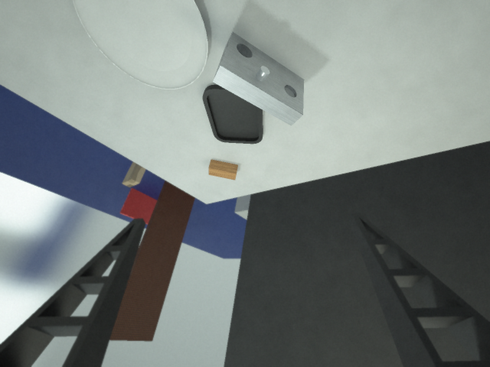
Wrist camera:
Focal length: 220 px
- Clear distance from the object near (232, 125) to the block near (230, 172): 8 centimeters
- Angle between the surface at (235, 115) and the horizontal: 0 degrees
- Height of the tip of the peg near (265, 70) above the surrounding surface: 1 centimeter
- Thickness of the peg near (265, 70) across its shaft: 1 centimeter
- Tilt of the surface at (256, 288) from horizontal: 90 degrees
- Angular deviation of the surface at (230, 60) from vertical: 0 degrees
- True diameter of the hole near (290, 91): 2 centimeters
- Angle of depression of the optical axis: 30 degrees
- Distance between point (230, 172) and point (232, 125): 12 centimeters
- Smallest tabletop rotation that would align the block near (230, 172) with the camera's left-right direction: 8 degrees
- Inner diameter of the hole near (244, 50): 2 centimeters
